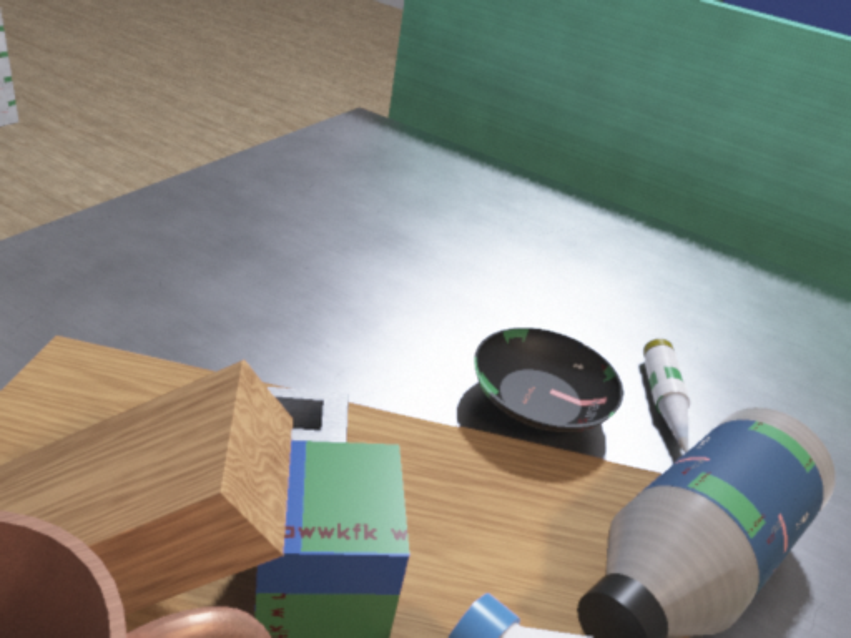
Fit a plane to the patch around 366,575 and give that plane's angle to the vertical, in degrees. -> About 0 degrees
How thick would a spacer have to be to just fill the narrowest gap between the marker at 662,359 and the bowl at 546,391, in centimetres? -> About 2.8cm
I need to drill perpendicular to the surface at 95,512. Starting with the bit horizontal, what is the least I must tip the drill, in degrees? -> About 56 degrees
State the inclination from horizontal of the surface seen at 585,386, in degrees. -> About 35 degrees
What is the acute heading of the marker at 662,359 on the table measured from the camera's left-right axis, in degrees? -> About 84 degrees
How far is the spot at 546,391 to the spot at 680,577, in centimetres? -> About 15.4cm
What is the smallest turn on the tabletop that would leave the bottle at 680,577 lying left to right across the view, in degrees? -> About 44 degrees
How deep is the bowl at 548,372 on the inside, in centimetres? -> About 1.7cm
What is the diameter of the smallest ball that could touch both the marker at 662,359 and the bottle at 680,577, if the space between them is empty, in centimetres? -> About 1.1cm
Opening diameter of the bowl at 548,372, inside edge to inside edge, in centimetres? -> About 8.0cm
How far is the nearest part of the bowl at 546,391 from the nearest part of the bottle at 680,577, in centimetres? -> About 4.1cm
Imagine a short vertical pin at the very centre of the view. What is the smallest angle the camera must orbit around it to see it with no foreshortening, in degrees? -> About 35 degrees
